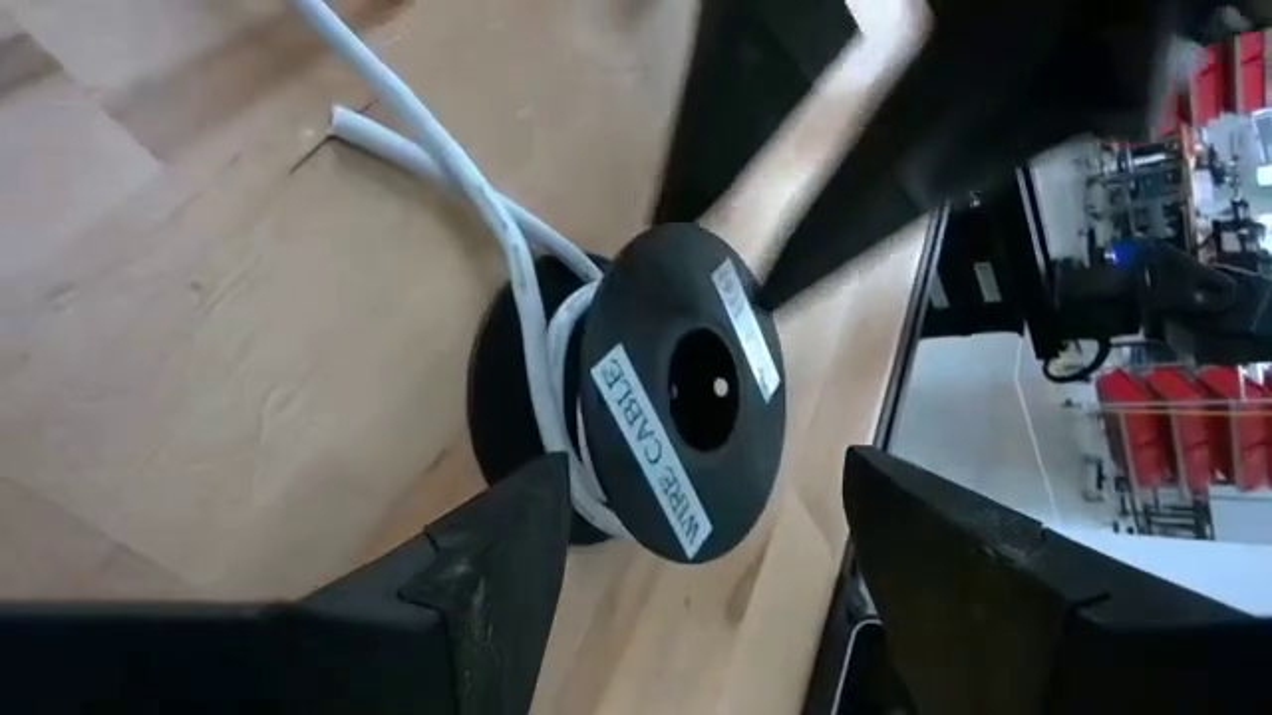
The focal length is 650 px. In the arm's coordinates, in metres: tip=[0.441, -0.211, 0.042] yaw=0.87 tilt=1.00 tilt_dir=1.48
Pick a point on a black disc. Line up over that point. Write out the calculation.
Black disc: at (664, 346)
Where the gripper would land: (665, 474)
Gap right in the picture ~ 0.000 m
Gap up in the picture ~ 0.023 m
Picture right, in the arm's axes = (cos(yaw), sin(yaw)) = (cos(0.87), sin(0.87)) = (0.645, 0.764)
Picture up, in the arm's axes = (-sin(yaw), cos(yaw)) = (-0.764, 0.645)
Move = gap right * picture right + gap up * picture up = 0.000 * (0.645, 0.764) + 0.023 * (-0.764, 0.645) = (-0.018, 0.015) m
Goal = tip + move = (0.441, -0.211) + (-0.018, 0.015) = (0.423, -0.196) m
Length of the move = sqrt((-0.018)**2 + 0.015**2) = 0.023 m
Lined up already (within 0.02 m)? 0.023 >= 0.02, so no
